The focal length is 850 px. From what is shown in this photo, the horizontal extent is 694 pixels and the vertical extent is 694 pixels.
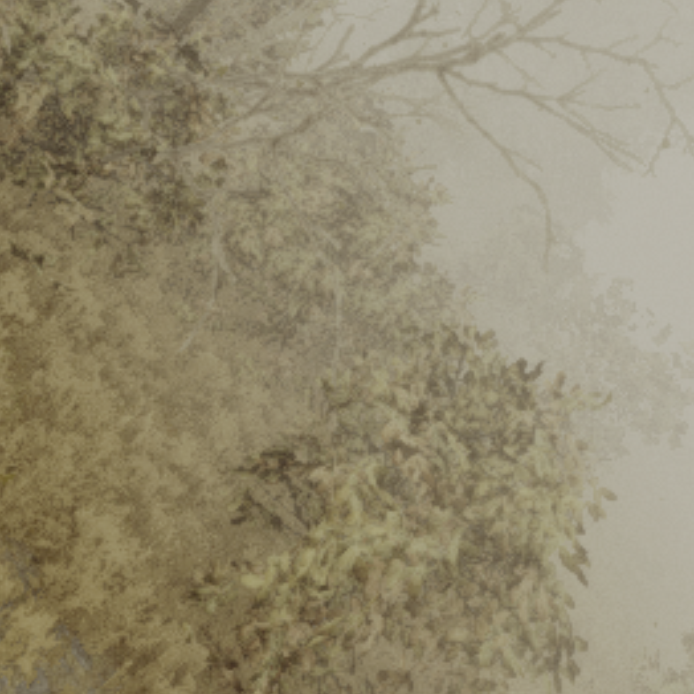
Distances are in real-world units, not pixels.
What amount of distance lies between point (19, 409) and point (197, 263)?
12.4 feet

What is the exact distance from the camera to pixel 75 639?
5978 millimetres

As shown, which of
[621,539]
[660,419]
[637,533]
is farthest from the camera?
[637,533]

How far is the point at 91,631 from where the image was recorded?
6.01 m

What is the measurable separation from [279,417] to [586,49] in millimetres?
5145

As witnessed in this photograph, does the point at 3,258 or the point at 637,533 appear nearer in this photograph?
the point at 3,258

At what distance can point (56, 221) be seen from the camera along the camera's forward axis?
8.34 meters

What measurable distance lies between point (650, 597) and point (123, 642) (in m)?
14.5

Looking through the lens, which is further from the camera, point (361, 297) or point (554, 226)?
point (554, 226)

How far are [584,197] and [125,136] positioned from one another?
25.2 meters

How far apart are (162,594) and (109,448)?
3.62ft

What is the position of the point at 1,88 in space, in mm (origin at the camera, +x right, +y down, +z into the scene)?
(-2835, -2103, 6426)

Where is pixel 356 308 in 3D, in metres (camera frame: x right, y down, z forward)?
(0.07, -0.51, 9.93)

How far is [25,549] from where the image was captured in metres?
6.07

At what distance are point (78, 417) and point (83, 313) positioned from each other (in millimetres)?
1263

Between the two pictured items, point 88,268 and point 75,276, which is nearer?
point 75,276

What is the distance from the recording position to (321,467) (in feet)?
22.5

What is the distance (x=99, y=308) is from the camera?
740 cm

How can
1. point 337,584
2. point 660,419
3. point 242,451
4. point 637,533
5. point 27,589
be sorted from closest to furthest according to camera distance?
1. point 27,589
2. point 337,584
3. point 242,451
4. point 660,419
5. point 637,533

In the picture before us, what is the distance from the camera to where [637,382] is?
18.1 m

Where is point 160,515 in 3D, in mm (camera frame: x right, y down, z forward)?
(-1581, 1325, 7345)

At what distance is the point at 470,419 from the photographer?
788 cm

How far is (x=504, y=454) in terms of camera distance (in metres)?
7.63
